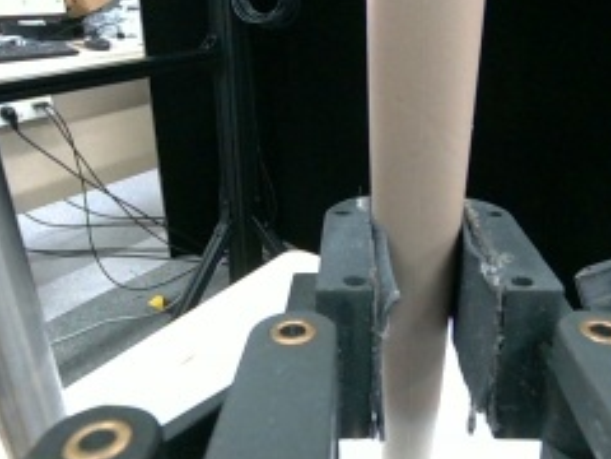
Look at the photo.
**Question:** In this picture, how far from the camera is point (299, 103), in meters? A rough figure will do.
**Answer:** About 1.47 meters.

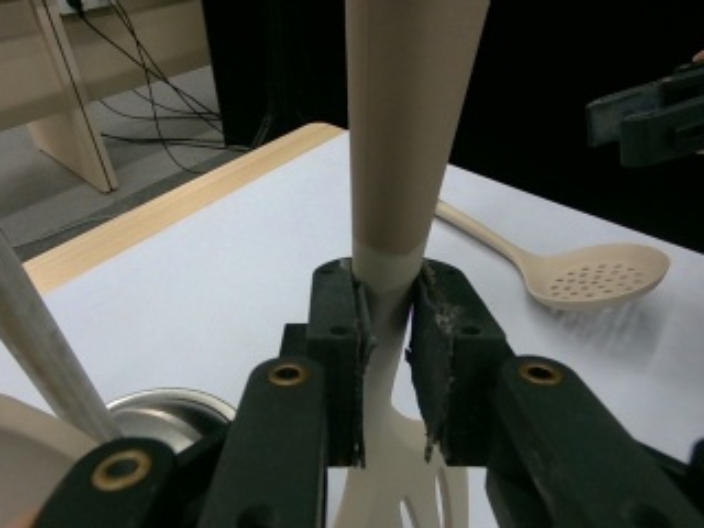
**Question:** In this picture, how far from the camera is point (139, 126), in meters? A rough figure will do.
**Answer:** About 2.04 meters.

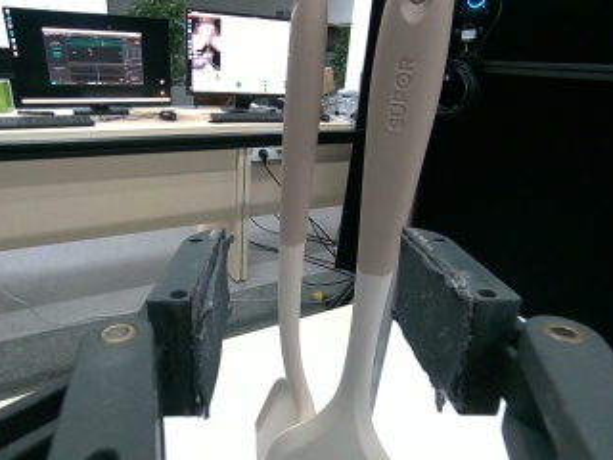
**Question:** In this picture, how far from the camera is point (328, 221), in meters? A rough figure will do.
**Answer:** About 2.02 meters.

